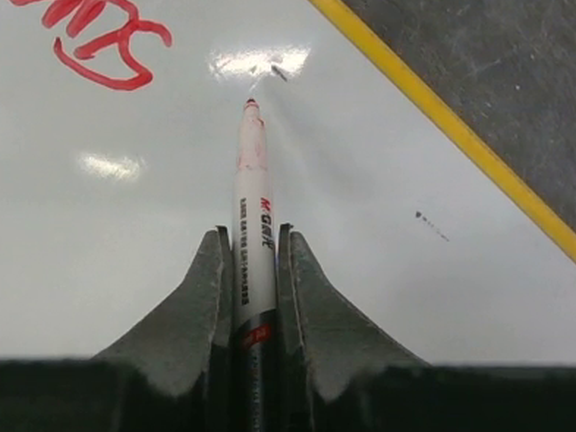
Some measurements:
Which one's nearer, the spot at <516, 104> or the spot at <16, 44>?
The spot at <16, 44>
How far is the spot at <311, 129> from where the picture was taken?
~0.199 m
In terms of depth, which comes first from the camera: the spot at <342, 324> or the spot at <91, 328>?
The spot at <342, 324>
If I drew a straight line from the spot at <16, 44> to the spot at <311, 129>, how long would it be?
~0.101 m
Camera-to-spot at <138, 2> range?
~0.189 m
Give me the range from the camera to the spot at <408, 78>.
~0.188 m
